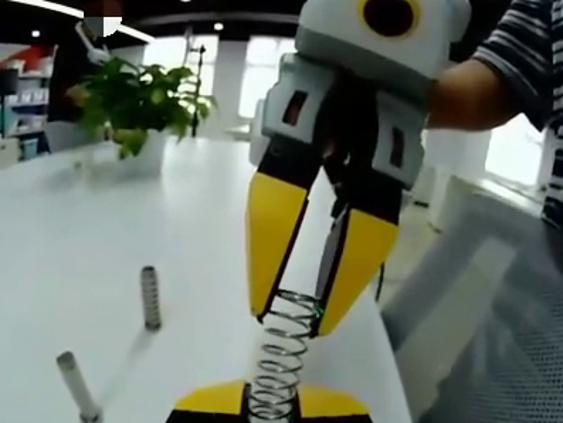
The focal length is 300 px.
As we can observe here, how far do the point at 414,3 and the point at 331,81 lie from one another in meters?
0.06

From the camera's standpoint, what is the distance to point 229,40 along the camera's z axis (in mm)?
4420

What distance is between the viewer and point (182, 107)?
2.352 feet

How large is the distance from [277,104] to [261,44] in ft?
16.76

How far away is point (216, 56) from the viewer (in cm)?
449.2

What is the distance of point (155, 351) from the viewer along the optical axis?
0.666ft

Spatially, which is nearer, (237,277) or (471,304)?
(471,304)

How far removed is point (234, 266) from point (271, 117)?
0.26 metres

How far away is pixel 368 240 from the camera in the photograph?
0.10 m

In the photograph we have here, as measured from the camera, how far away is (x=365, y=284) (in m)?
0.10

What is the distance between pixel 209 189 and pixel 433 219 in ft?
12.04

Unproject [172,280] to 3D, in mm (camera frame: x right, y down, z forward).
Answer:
(-119, 73, 306)

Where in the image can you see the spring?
[278,366]

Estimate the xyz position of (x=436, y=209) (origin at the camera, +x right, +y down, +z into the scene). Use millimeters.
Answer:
(2076, -70, 3673)

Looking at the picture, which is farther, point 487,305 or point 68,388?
point 487,305

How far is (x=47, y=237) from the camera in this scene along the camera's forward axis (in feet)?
1.14

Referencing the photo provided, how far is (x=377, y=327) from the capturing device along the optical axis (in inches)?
10.81

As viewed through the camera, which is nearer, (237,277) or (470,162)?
(237,277)

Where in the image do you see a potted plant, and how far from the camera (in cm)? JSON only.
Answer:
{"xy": [142, 104], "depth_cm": 65.8}
